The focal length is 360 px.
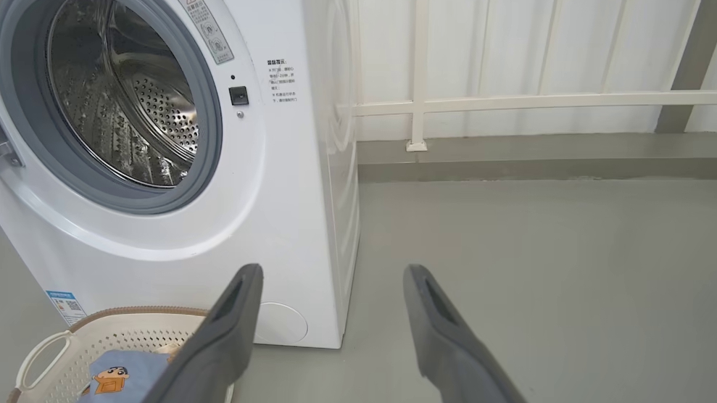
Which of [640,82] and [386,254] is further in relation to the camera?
[640,82]

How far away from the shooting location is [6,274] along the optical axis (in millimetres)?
868

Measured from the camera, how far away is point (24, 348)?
0.641m

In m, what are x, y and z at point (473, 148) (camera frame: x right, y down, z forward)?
(0.379, -0.173, 1.239)

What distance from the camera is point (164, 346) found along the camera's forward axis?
0.573 meters

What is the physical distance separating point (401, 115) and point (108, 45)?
877 millimetres

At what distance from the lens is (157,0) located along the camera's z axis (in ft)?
1.230

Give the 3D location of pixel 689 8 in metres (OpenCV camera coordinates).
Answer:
(0.914, -0.534, 1.045)

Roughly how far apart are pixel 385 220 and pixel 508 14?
69.5 centimetres

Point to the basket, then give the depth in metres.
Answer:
[38,398], 0.445 metres

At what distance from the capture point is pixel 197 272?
0.545 metres

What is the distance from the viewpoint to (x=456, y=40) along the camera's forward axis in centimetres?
112.7

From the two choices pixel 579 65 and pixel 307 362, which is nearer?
pixel 307 362

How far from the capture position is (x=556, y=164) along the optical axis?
3.731 ft

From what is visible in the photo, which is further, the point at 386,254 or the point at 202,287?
the point at 386,254

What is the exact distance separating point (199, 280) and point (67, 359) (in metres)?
0.238

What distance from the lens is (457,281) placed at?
783mm

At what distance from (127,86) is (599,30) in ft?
4.113
